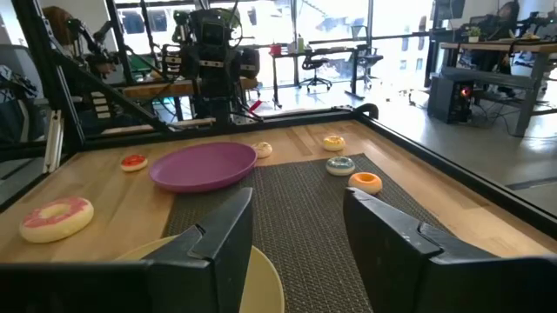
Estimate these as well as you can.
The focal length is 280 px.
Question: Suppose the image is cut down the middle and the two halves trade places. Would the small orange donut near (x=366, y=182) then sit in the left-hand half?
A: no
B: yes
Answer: B

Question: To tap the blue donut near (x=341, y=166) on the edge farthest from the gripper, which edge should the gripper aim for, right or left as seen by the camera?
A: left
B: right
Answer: B

